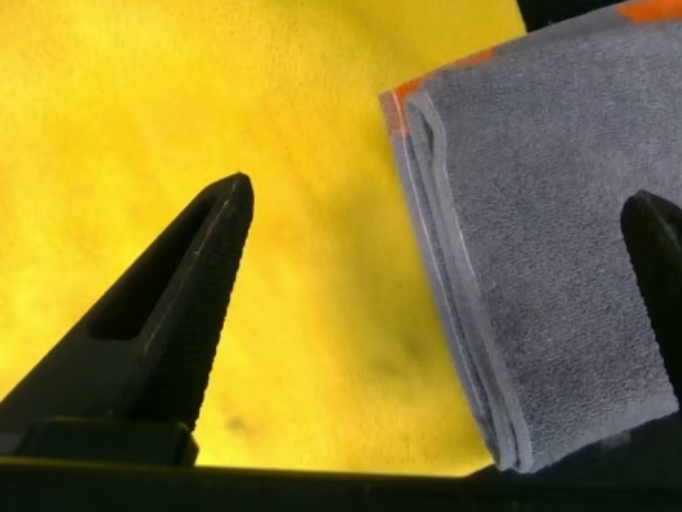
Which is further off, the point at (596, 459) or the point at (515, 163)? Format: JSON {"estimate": "point at (596, 459)"}
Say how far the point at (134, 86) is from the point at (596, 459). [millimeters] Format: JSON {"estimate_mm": 253}
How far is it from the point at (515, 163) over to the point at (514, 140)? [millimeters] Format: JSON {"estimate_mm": 9}
